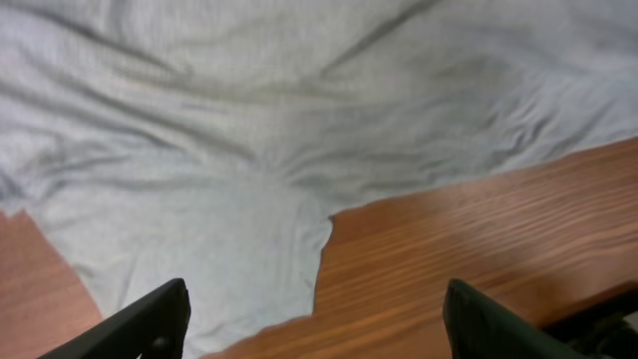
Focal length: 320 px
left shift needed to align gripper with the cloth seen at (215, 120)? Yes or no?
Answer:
Yes.
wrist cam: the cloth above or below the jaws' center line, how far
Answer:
Up 0.011 m.
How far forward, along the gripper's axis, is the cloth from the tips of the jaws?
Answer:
0.148 m.
